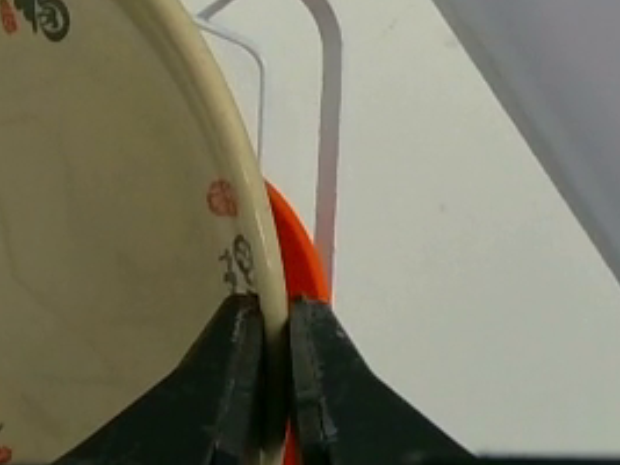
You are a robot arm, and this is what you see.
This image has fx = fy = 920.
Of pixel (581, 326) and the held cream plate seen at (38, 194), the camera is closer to the held cream plate seen at (38, 194).
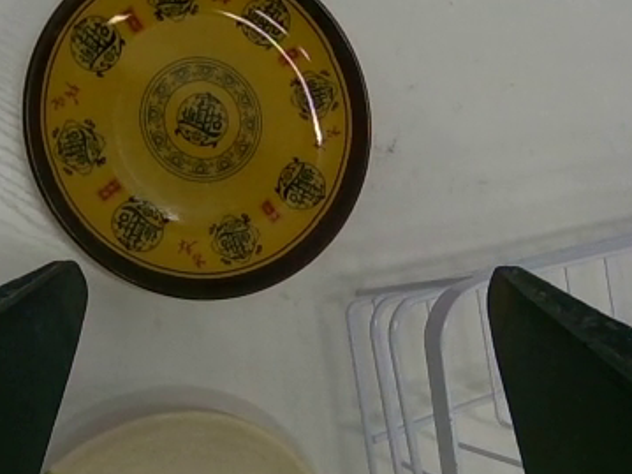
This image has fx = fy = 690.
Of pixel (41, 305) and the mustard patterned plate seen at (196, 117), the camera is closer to pixel (41, 305).
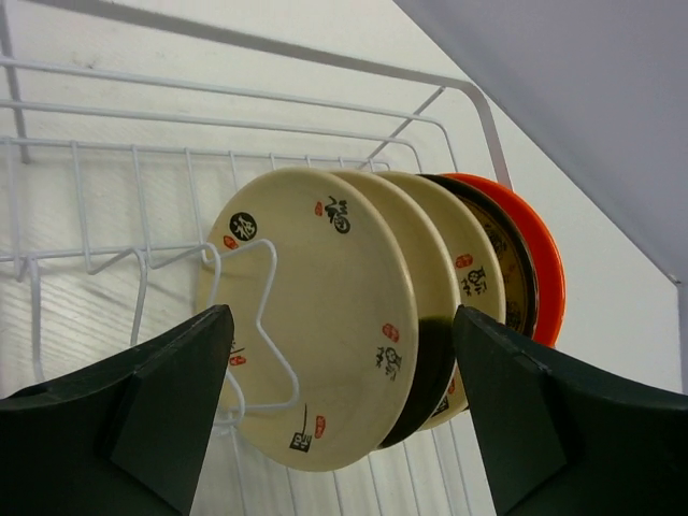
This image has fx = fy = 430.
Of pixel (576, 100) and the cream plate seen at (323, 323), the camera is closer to the cream plate seen at (323, 323).
